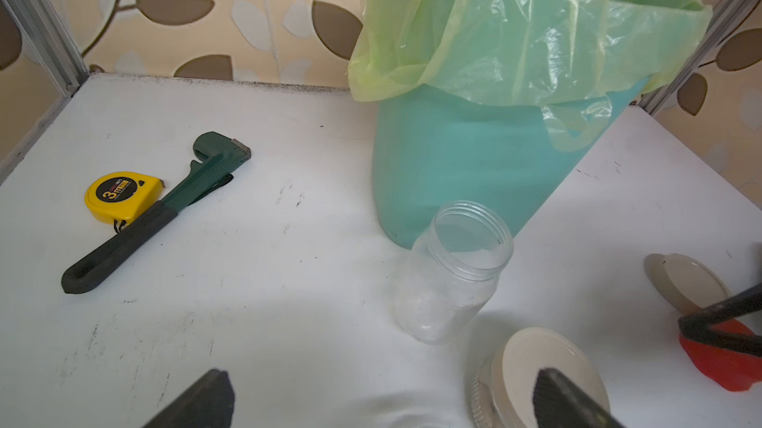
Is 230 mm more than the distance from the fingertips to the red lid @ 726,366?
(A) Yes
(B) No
B
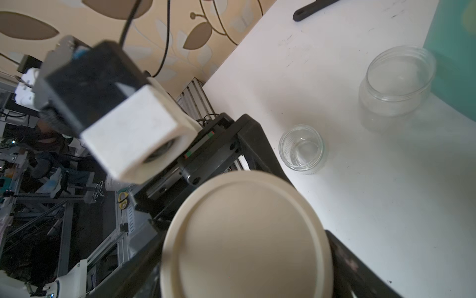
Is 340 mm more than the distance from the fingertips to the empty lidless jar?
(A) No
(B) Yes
B
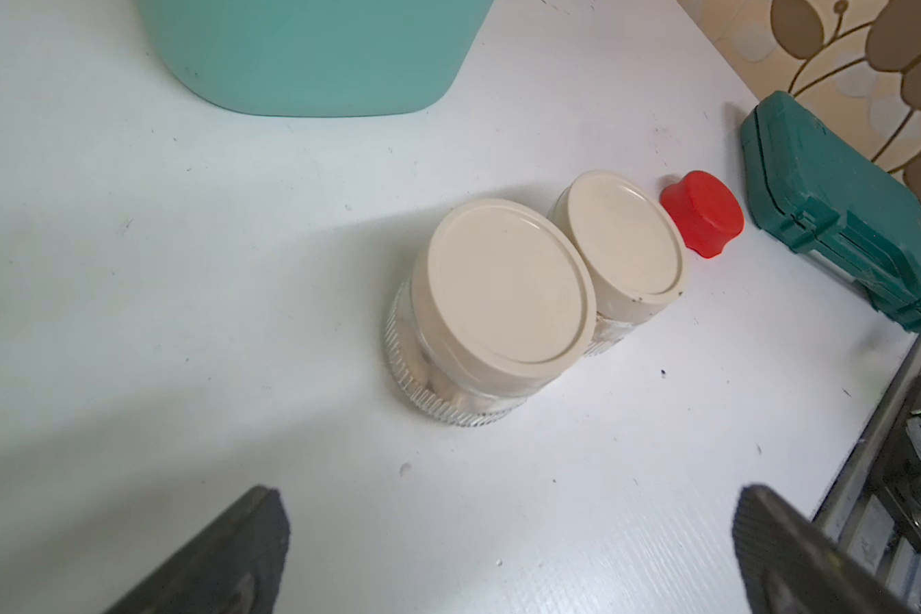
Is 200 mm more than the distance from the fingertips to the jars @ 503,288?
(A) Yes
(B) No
A
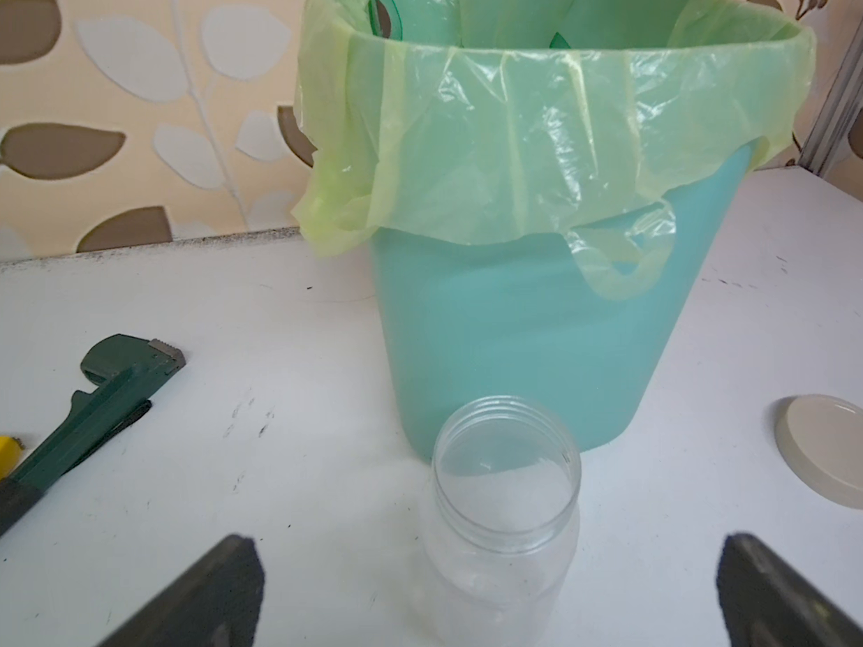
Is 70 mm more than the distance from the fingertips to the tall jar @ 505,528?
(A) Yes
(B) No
B
